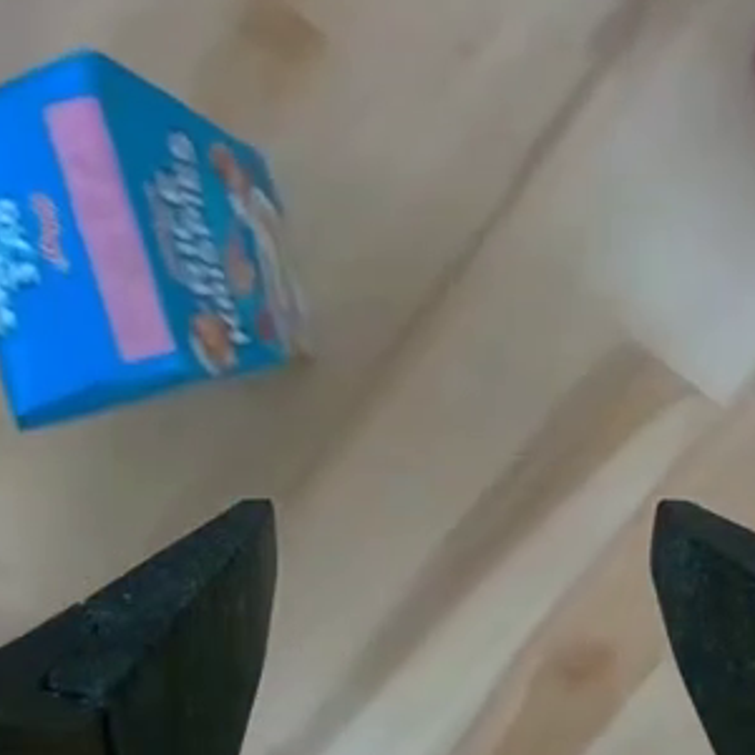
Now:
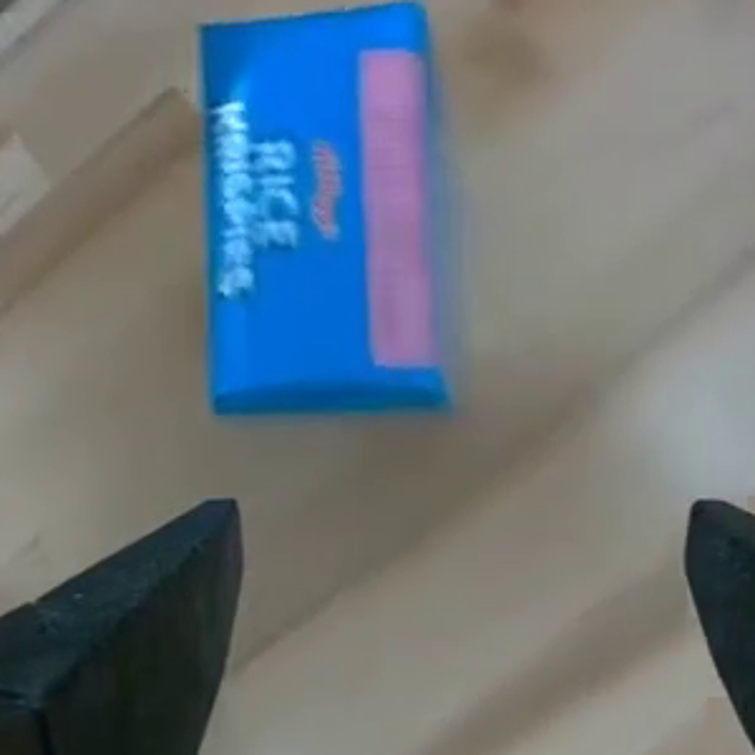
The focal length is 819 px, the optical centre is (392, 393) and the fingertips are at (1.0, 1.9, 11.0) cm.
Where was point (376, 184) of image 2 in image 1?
[85, 218]
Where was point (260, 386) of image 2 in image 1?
[46, 400]
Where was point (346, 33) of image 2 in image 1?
[34, 93]
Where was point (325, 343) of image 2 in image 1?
[85, 354]
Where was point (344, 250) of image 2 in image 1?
[76, 277]
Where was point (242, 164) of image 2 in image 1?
out of view
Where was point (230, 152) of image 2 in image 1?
out of view
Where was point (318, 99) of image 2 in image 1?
[25, 156]
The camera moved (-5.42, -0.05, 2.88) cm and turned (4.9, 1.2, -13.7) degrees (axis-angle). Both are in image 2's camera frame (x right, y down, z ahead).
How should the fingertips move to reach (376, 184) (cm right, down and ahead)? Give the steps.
Match in image 1: (85, 218)
Lens distortion: small
With the camera's turn undone = (85, 218) rotated by (-4.9, -1.2, 13.7) degrees = (113, 220)
Shift in x = 113 - 376 = -263 px
Pixels from centre = 113 - 392 = -279 px
Depth = (focal length * move right - pixels from centre * move ahead) / shift = (819 * (-5.42) - (-279) * 2.88) / (-263) = (-4438.98 - (-803.52)) / (-263) = -3635.46 / (-263) = 13.8 cm
Right of the camera = (x - centre x) * depth / focal length = (376 - 392) * 13.8 / 819 = -0.3 cm
Down from the camera = (y - centre y) * depth / focal length = (184 - 393) * 13.8 / 819 = -3.5 cm
From the fingertips = (right, down, depth) - fingertips = (-0.3, -3.5, 13.8) - (1.0, 1.9, 11.0) = (-1.3, -5.4, 2.8) cm
Would closing now pinch that exact spot? no
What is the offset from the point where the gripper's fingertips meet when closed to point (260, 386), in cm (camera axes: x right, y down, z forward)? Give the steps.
Match in image 1: (46, 400)
Lens distortion: small
With the camera's turn undone = (46, 400) rotated by (-4.9, -1.2, 13.7) degrees = (26, 385)
Shift in x = 26 - 260 = -234 px
Pixels from centre = 26 - 392 = -366 px
Depth = (focal length * move right - pixels from centre * move ahead) / shift = (819 * (-5.42) - (-366) * 2.88) / (-234) = (-4438.98 - (-1054.08)) / (-234) = -3384.9 / (-234) = 14.5 cm
Right of the camera = (x - centre x) * depth / focal length = (260 - 392) * 14.5 / 819 = -2.3 cm
Down from the camera = (y - centre y) * depth / focal length = (386 - 393) * 14.5 / 819 = -0.1 cm
From the fingertips = (right, down, depth) - fingertips = (-2.3, -0.1, 14.5) - (1.0, 1.9, 11.0) = (-3.3, -2.0, 3.5) cm
Would closing now pinch that exact spot? no
